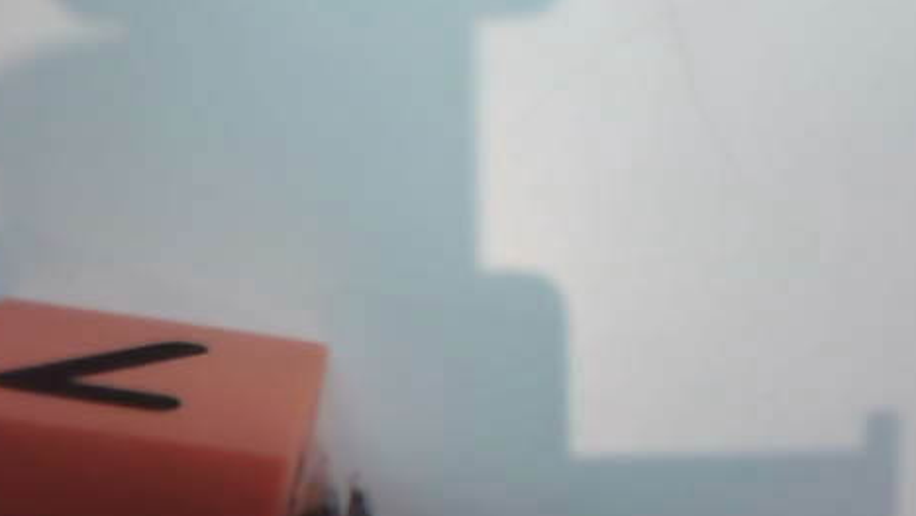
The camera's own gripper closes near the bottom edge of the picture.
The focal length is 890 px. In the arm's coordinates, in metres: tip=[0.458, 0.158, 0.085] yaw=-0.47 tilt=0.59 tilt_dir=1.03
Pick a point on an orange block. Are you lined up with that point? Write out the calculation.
Orange block: at (61, 462)
Where the gripper would land: (357, 408)
Offset right in the image ~ -0.027 m
Offset up in the image ~ 0.007 m, ignoring height (the point only appears below the landing spot because of the viewpoint)
Image right, in the arm's axes = (cos(yaw), sin(yaw)) = (cos(-0.47), sin(-0.47)) = (0.892, -0.453)
Image up, in the arm's axes = (-sin(yaw), cos(yaw)) = (0.453, 0.892)
Move = offset right * image right + offset up * image up = -0.027 * (0.892, -0.453) + 0.007 * (0.453, 0.892) = (-0.021, 0.018) m
Target = tip + move = (0.458, 0.158) + (-0.021, 0.018) = (0.437, 0.176) m
Distance to move = sqrt((-0.021)**2 + 0.018**2) = 0.028 m
Lined up (within 0.02 m)? 0.028 >= 0.02, so no
